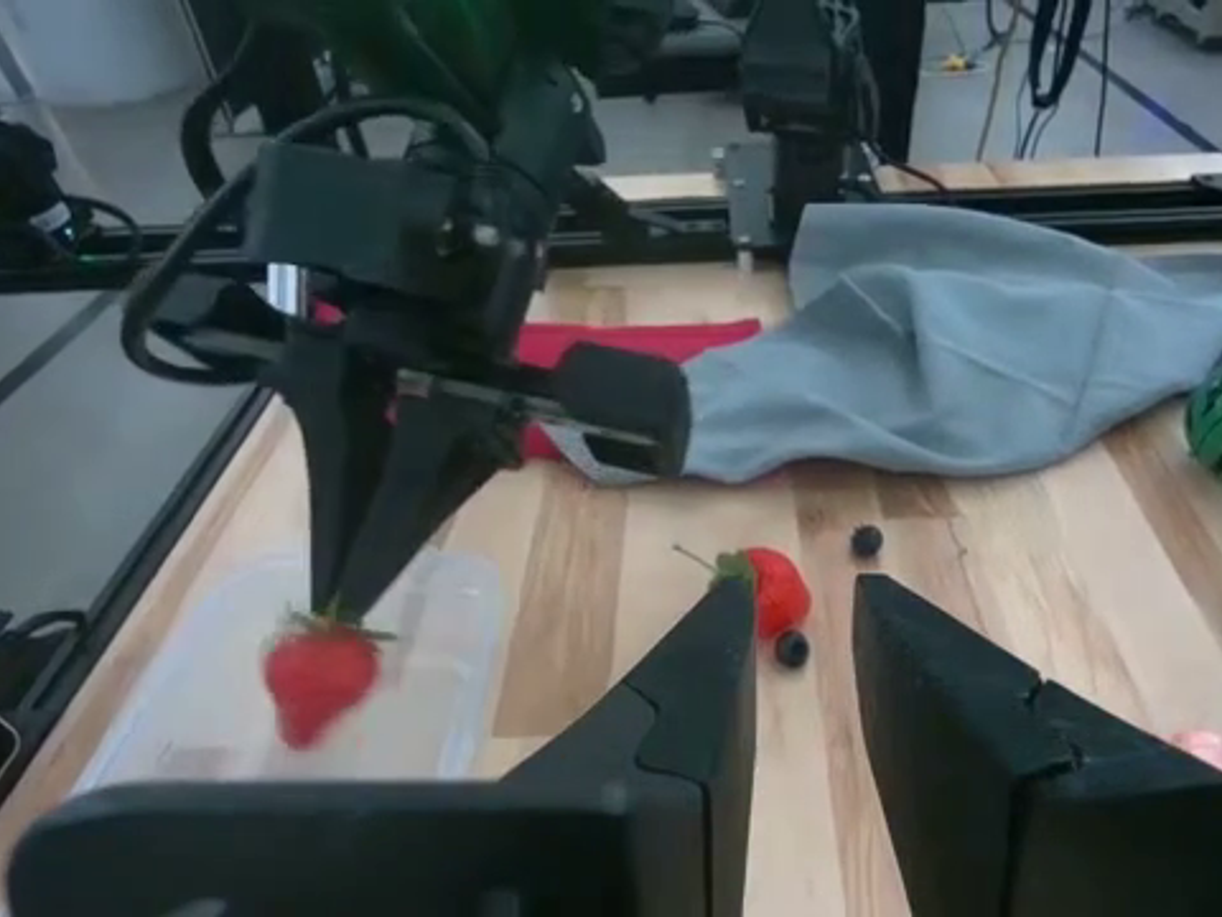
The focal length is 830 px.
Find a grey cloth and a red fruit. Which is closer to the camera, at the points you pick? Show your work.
Grey cloth: pixel (986, 334), depth ≈ 49.7 cm
Red fruit: pixel (324, 653), depth ≈ 25.5 cm
Compare the depths: 25.5 < 49.7
Closer to the camera: red fruit
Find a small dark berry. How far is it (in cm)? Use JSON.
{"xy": [793, 645], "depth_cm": 35.1}
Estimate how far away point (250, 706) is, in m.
0.346
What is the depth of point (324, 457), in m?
0.254
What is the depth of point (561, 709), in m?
0.340
